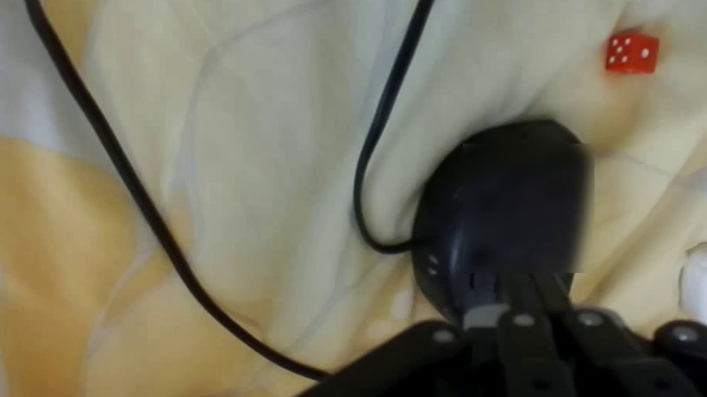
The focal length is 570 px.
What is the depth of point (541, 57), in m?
0.230
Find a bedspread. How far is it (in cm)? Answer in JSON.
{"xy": [285, 123], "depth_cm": 21.5}
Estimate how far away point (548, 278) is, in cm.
15.1
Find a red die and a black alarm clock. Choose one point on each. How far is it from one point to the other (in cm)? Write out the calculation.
Red die: pixel (632, 53), depth ≈ 24.1 cm
Black alarm clock: pixel (484, 201), depth ≈ 22.1 cm
Gap in the image plane ≈ 9.1 cm
Depth gap = 24.1 − 22.1 = 2.0 cm
Total distance = √(gap in the image plane² + depth gap²) = √(9.1² + 2.0²) = 9.3 cm
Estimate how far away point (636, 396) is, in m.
0.094
